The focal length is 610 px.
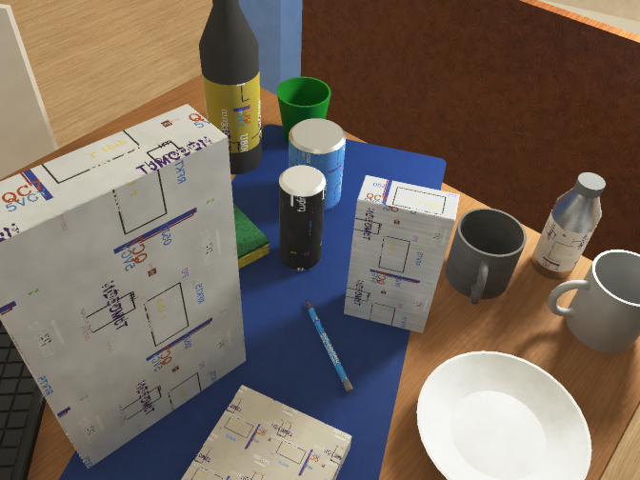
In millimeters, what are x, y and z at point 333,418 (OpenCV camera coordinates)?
(14, 185, 632)

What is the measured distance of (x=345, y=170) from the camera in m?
0.908

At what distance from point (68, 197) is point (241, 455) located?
0.302 m

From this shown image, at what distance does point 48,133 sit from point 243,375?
36.23 inches

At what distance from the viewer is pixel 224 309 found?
0.584 meters

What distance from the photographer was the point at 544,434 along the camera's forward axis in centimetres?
62.6

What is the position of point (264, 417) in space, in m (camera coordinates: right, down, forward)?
(-0.055, 0.175, 0.599)

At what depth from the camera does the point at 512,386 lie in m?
0.658

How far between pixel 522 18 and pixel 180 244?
2.321 feet

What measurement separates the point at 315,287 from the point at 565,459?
32.8 centimetres

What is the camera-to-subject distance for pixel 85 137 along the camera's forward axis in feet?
3.068

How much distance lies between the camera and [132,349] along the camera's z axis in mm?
522

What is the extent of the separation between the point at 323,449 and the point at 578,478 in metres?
0.242

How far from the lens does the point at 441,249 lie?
607 millimetres

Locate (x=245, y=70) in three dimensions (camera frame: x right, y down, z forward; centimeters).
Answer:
(-9.5, -21.5, 77.5)

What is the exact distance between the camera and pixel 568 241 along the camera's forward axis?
28.65 inches

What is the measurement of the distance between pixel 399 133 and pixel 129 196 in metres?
0.885

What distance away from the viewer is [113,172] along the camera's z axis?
418 millimetres
